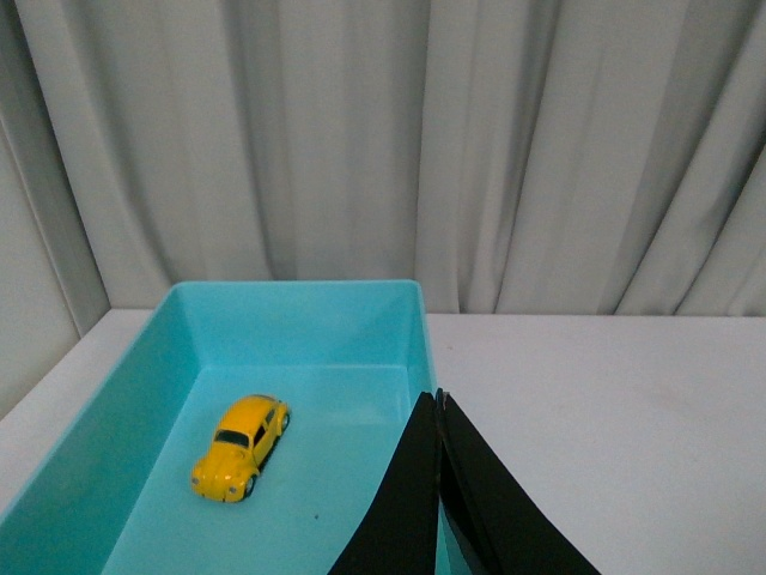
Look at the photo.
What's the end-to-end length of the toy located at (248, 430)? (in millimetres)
Approximately 91 millimetres.
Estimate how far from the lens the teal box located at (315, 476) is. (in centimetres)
Approximately 38.8 centimetres.
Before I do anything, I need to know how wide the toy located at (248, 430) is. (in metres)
Approximately 0.044 metres.
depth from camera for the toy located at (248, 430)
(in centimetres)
Approximately 37.2 centimetres.
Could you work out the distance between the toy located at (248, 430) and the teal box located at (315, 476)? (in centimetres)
Approximately 6.7 centimetres.
